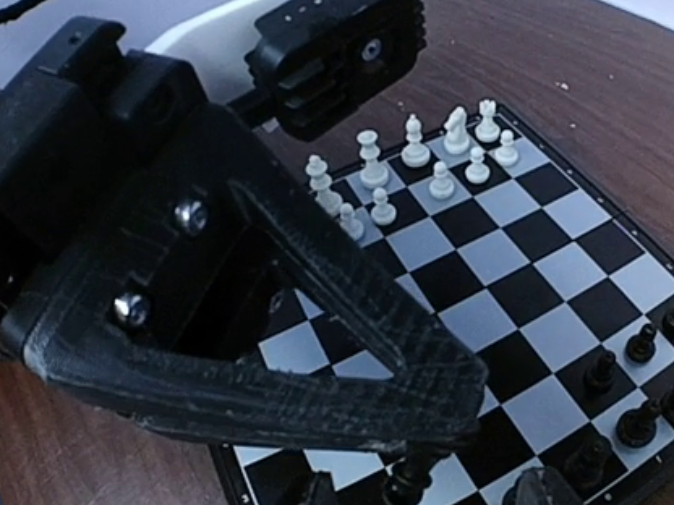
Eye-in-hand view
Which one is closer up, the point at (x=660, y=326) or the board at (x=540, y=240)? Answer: point at (x=660, y=326)
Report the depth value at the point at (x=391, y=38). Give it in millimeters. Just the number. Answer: 155
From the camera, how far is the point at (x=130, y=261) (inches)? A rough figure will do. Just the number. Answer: 4
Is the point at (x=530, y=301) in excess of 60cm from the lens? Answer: No.
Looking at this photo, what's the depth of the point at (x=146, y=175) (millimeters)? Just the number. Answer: 106
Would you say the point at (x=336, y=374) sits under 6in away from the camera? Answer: No.
